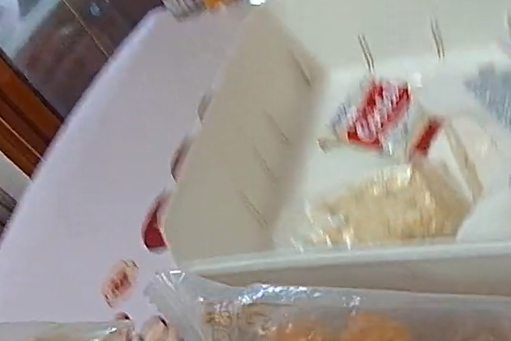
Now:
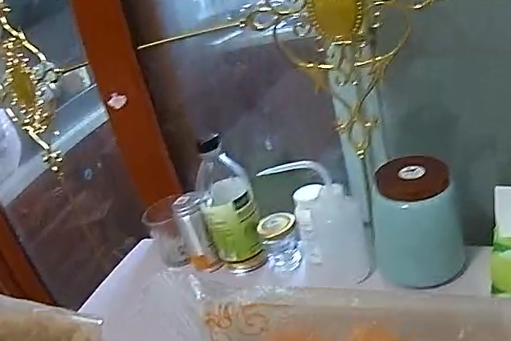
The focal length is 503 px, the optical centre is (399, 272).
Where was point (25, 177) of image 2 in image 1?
[29, 27]
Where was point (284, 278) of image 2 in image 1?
out of view
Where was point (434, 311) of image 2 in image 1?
moved
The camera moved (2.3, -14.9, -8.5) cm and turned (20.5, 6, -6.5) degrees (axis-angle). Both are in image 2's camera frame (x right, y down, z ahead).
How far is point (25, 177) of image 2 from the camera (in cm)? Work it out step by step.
Match in image 1: (29, 27)
Lens distortion: too large to triangulate
Estimated depth ≈ 118.0 cm
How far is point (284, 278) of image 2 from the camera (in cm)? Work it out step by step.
Match in image 1: out of view, so can't triangulate
Estimated depth ≈ 66.2 cm
